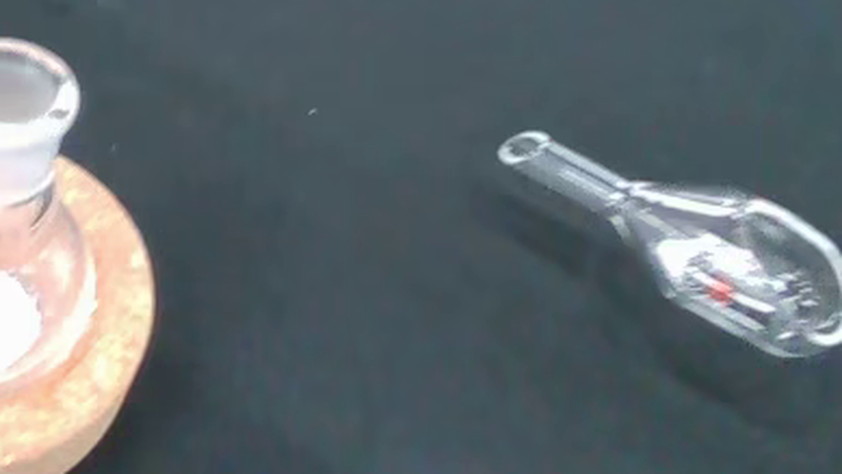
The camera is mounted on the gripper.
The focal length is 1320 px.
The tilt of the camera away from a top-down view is 35 deg.
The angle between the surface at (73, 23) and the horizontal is 0 deg.
